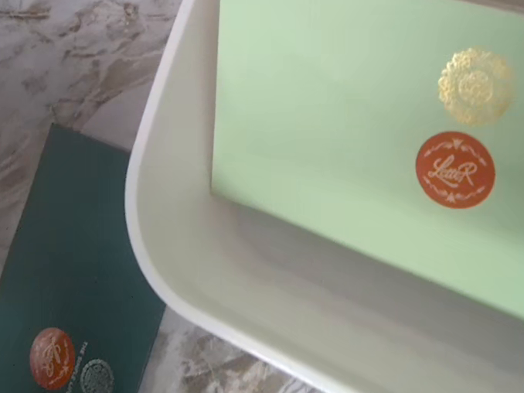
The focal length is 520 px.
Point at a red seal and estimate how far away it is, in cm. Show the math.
Location: (457, 168)
Edges: (416, 170), (495, 170)
Span in pixels = 495 - 416 = 79 px
Physical span ≈ 2.9 cm
Depth = focal length × physical span / span in pixels = 520 × 2.9 / 79 = 19.1 cm
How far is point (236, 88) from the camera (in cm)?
23.0
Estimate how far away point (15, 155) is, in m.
0.32
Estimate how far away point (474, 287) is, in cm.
21.4
